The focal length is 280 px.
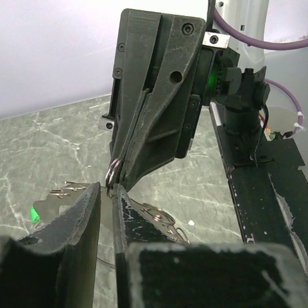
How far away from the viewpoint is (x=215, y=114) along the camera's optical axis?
63.3 centimetres

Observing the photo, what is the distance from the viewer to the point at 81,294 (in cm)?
7.3

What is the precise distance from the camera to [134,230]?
83 mm

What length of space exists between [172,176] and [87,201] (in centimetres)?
44.1

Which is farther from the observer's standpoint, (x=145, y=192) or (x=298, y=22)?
(x=298, y=22)

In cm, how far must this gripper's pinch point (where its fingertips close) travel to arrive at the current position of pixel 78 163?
50.0

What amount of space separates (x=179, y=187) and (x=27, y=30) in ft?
1.850

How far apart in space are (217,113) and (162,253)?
624 millimetres

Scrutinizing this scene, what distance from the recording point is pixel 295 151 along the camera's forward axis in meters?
0.523

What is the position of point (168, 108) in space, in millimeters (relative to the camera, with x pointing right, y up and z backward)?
(10, 32, -201)

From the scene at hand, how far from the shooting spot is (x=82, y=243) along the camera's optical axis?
74mm

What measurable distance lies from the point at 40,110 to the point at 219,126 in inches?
20.88

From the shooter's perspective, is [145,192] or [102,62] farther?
[102,62]

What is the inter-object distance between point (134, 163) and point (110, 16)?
2.085 feet

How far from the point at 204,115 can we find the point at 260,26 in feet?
0.809

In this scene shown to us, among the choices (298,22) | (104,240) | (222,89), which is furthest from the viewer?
(298,22)

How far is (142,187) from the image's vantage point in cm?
54.3

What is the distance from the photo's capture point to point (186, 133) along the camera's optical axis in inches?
8.60

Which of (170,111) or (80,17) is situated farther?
(80,17)

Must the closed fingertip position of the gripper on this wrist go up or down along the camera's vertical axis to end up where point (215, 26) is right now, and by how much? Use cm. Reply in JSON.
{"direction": "up", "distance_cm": 15.9}

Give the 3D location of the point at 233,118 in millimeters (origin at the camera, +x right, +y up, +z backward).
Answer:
(147, 66, -544)

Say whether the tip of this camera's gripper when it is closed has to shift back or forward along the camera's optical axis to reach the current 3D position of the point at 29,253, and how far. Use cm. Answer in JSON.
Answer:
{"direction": "back", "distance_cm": 10.9}

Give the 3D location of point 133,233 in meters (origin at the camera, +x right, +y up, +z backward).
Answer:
(-0.006, -0.023, -0.081)

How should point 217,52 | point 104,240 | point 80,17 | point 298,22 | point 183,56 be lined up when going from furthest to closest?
point 298,22, point 80,17, point 104,240, point 217,52, point 183,56

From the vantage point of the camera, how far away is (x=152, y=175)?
55.9cm

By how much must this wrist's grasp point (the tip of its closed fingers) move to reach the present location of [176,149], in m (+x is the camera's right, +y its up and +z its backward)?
(0.042, 0.022, -0.071)

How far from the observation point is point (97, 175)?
1.934 feet
